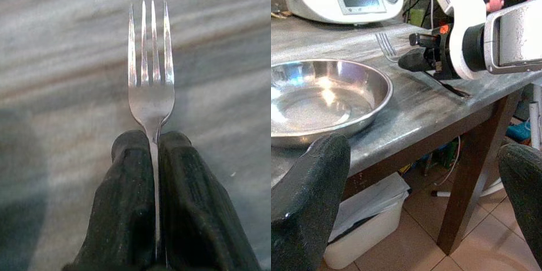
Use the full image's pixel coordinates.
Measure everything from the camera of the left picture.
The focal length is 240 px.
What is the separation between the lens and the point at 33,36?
190 mm

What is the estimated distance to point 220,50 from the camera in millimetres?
140

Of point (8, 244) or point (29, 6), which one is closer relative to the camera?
point (8, 244)

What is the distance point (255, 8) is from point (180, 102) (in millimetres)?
97

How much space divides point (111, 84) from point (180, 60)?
0.142ft

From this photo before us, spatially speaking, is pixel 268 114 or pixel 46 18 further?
pixel 46 18

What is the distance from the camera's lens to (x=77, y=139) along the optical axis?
0.385ft

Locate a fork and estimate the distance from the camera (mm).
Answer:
(151,101), 123 mm

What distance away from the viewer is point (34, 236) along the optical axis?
0.094 m

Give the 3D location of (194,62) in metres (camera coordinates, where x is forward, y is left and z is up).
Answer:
(0.136, -0.034, 0.042)

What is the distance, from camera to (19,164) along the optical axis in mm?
113

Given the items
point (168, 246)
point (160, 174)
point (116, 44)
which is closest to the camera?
point (168, 246)

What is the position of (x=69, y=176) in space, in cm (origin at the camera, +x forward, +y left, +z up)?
(10.5, 3.0, -1.8)

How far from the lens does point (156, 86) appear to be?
128 mm

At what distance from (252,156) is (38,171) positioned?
0.094 meters

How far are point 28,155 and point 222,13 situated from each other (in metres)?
0.153

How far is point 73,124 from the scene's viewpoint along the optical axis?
12.4 centimetres

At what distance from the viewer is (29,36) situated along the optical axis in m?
0.191
